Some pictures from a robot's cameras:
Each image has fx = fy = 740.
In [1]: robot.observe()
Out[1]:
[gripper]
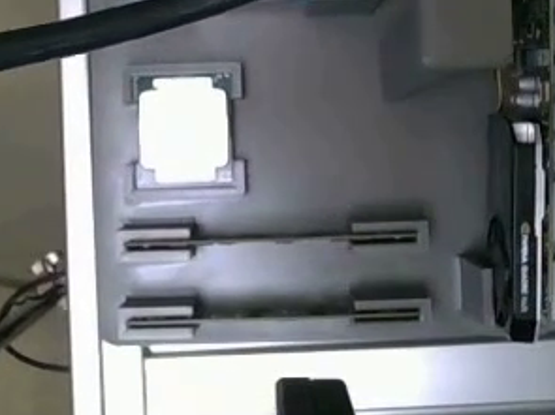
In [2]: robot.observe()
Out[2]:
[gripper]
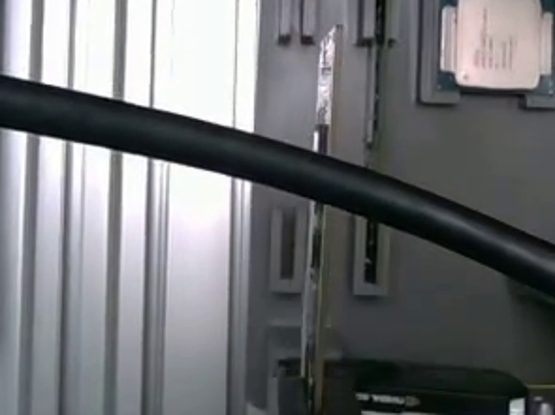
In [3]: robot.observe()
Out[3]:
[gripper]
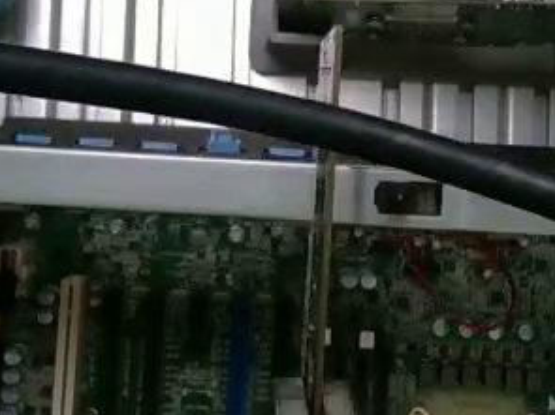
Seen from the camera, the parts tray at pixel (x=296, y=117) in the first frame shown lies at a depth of 36.5 centimeters.
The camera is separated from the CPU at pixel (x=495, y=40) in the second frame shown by 32.4 centimeters.
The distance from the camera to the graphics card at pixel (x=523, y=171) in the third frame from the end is 29.2 centimeters.
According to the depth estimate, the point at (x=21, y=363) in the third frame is 36.7 centimeters from the camera.
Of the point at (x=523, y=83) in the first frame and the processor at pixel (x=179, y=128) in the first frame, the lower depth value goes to the point at (x=523, y=83) in the first frame.
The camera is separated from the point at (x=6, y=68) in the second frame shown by 34.2 centimeters.
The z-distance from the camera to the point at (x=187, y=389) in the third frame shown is 37.2 centimeters.
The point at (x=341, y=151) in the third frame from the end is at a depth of 36.6 centimeters.
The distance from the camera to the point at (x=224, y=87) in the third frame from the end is 35.3 centimeters.
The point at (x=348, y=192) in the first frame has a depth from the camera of 36.7 centimeters.
